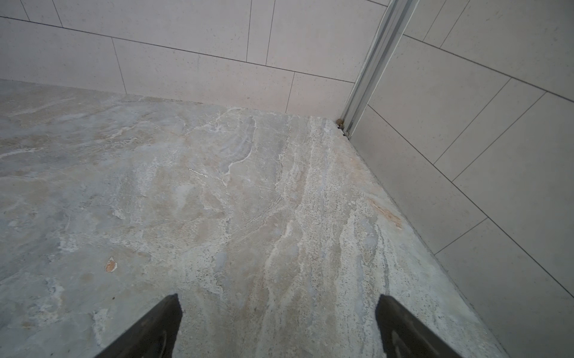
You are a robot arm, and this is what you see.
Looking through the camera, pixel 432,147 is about 320 mm away.
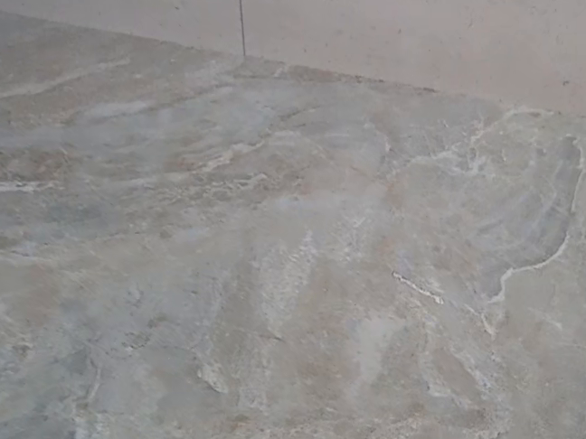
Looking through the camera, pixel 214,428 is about 219 mm away.
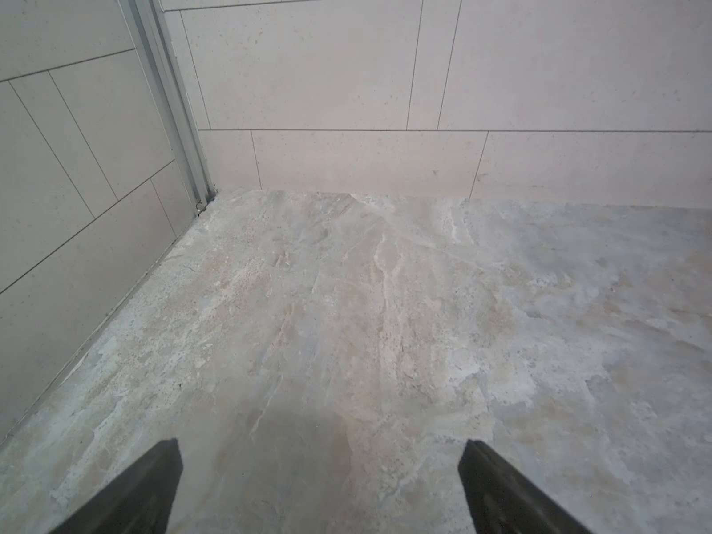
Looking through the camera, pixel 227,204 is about 403 mm away.
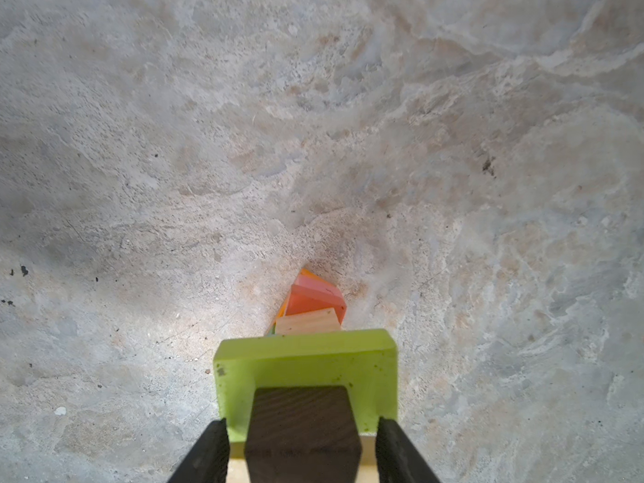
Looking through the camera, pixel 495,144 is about 215 mm away.
